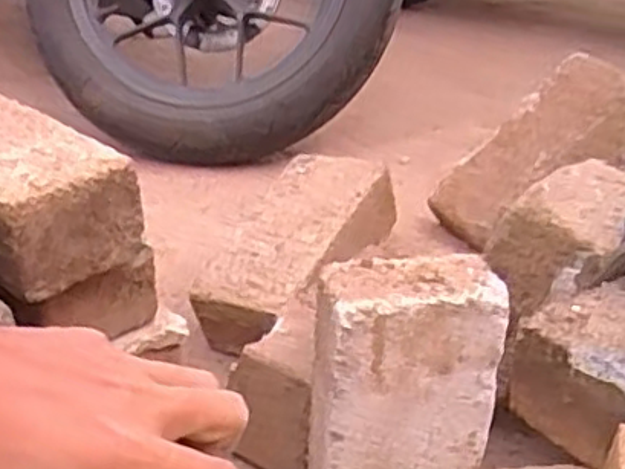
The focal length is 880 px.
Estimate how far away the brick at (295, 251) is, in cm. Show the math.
Opposite edges: (194, 315), (383, 165)
Real size ≈ 22.4 cm
Size in the image = √((383 − 194)² + (315 − 165)²) = 241 px
Distance = focal length × real size ÷ size in the image = 880 × 22.4 ÷ 241 = 81.8 cm
